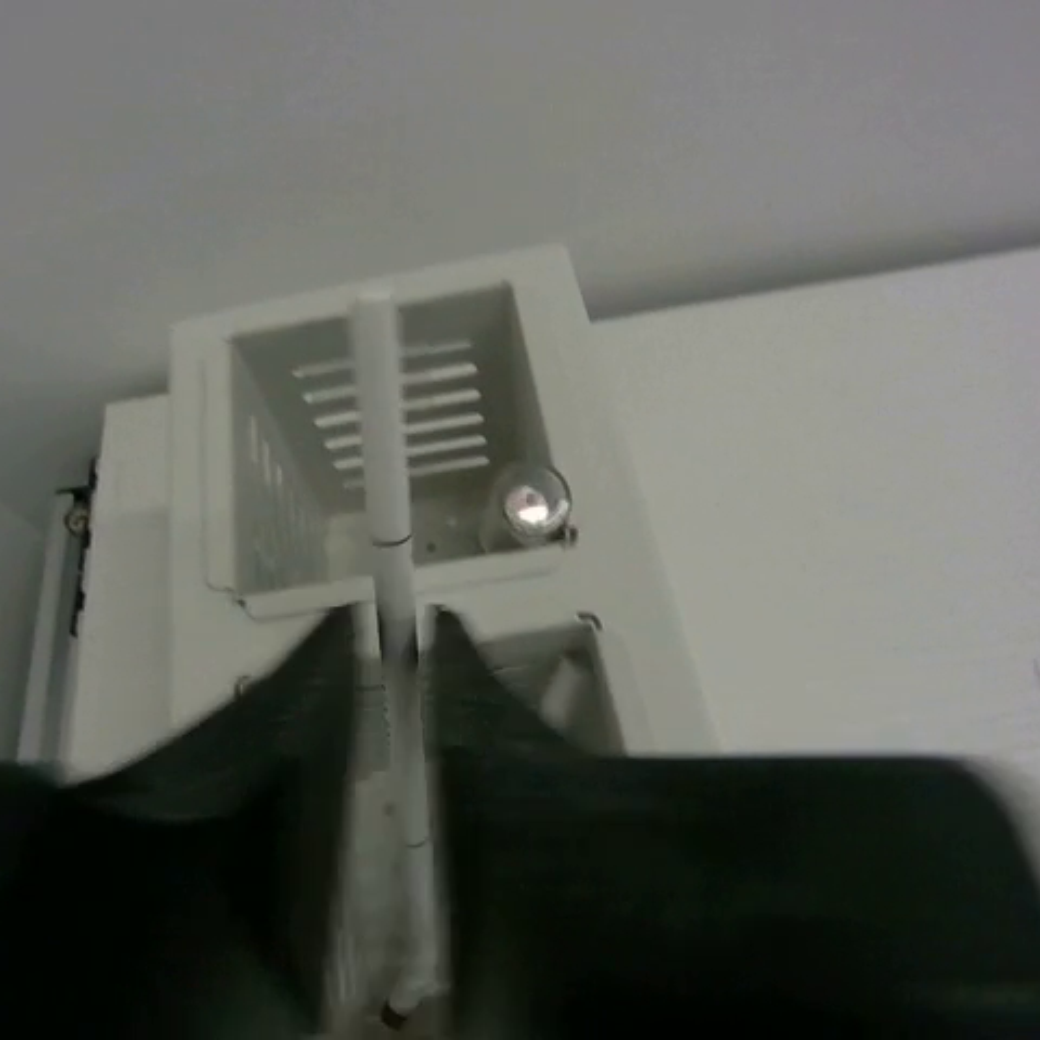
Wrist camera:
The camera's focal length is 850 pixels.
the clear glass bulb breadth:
1.8 cm.
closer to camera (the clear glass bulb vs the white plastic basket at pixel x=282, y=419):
The clear glass bulb.
